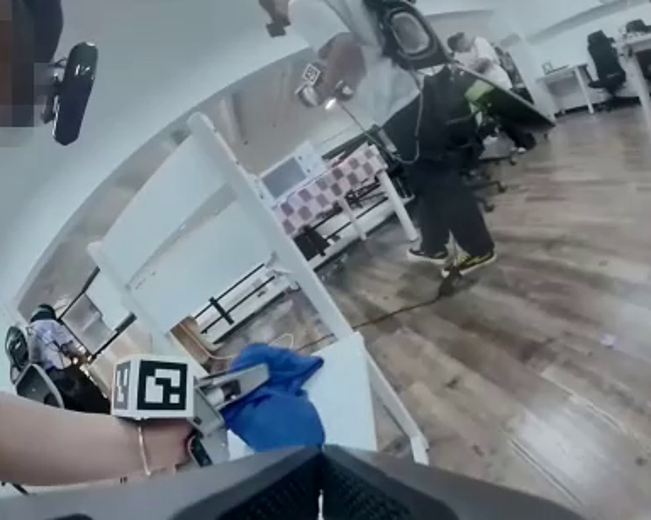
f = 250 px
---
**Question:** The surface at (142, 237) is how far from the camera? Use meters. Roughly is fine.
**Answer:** 0.40

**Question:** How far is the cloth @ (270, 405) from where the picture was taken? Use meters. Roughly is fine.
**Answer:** 0.30

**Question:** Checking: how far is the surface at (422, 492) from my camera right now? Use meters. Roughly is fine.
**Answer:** 0.05

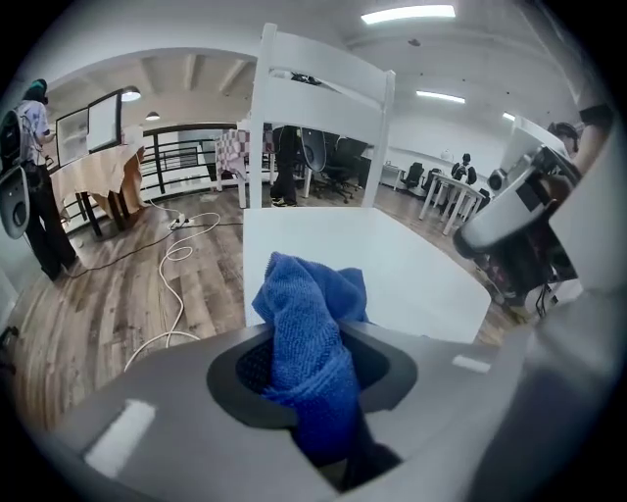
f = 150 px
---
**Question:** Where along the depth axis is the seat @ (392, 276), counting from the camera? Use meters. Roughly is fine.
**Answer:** 0.20

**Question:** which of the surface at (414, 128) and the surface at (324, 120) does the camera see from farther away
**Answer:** surface at (414, 128)

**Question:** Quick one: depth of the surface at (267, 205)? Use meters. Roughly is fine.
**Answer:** 1.60

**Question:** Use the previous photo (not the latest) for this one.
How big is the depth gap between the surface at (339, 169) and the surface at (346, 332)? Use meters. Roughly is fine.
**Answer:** 1.30

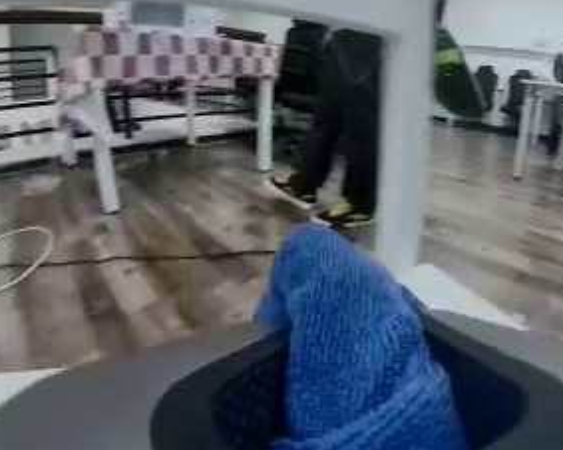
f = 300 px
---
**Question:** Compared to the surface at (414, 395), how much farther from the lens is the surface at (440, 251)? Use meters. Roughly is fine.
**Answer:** 0.96

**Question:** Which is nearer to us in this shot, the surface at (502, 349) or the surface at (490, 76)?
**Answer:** surface at (502, 349)

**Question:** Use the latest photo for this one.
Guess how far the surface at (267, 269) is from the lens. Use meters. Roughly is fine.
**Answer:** 0.98

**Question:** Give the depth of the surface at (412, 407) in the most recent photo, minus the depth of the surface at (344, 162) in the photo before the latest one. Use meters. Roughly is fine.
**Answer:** -1.96

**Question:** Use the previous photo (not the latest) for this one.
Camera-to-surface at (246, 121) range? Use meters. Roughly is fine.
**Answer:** 1.36

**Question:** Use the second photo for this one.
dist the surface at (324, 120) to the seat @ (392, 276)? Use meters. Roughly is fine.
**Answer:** 0.35

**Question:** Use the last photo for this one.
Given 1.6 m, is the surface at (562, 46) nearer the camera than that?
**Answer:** nope

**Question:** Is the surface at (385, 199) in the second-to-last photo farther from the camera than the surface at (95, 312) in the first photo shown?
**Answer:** yep

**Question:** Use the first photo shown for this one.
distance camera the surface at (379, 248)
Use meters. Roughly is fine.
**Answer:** 2.27

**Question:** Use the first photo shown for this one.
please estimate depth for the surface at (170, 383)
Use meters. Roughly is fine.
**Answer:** 0.22

